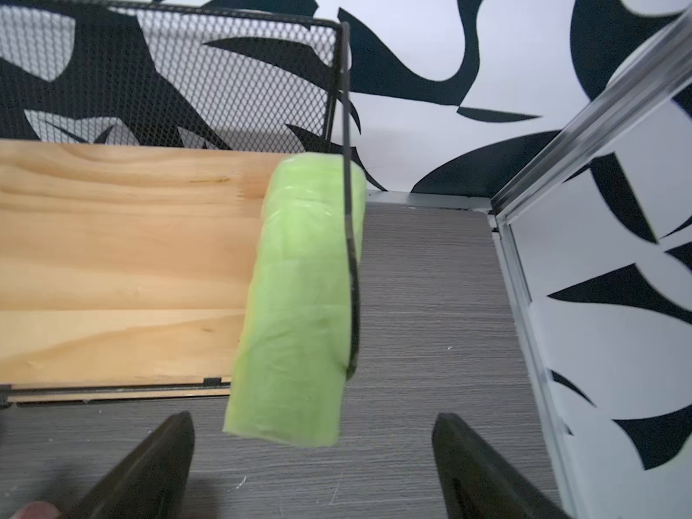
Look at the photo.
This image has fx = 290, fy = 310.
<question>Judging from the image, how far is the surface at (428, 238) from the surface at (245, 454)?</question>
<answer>12.9 in</answer>
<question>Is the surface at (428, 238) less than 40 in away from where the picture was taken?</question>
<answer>yes</answer>
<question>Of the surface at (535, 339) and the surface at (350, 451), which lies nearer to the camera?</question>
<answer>the surface at (350, 451)</answer>
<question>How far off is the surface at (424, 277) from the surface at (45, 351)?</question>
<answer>14.4 in</answer>
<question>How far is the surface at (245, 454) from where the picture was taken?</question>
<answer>10.8 in</answer>
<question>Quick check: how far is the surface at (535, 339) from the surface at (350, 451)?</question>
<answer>12.3 in</answer>
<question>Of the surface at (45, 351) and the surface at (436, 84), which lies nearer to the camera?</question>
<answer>the surface at (45, 351)</answer>
